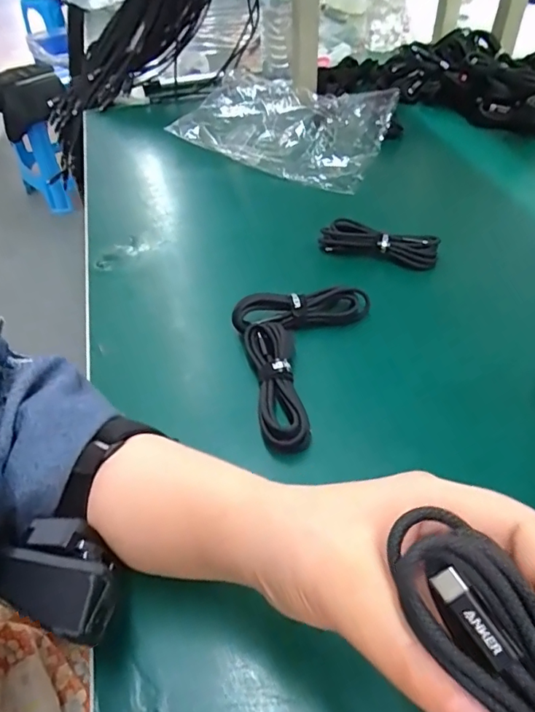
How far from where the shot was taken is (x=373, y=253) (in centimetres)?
47.9

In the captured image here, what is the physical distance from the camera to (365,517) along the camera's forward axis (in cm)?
16.8

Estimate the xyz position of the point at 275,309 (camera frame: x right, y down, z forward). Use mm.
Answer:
(7, -39, 403)

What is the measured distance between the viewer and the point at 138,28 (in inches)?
29.92

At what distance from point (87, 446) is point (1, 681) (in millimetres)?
209

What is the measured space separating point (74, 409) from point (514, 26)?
0.882 meters

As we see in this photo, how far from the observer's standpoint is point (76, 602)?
206 mm

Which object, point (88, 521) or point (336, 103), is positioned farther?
point (336, 103)

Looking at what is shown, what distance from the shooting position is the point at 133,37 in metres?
0.758

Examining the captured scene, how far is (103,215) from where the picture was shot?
0.556m

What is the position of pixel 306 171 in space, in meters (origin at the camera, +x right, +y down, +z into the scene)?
(0.049, -0.233, 0.602)

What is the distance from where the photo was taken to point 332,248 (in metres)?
0.481

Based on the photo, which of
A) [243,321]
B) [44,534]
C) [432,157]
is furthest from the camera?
[432,157]

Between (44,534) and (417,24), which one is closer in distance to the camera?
(44,534)

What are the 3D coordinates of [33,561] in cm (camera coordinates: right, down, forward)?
(-10.6, 9.4, 21.7)

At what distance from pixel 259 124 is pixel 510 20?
17.21 inches

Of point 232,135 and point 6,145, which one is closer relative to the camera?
point 232,135

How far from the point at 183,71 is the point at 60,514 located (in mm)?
828

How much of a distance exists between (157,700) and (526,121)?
75.5 centimetres

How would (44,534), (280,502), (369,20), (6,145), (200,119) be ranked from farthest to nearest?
(6,145), (369,20), (200,119), (44,534), (280,502)

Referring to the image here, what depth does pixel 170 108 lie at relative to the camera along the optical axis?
0.783 m

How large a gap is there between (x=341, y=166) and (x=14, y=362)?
1.538ft

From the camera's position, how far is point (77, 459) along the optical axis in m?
0.236
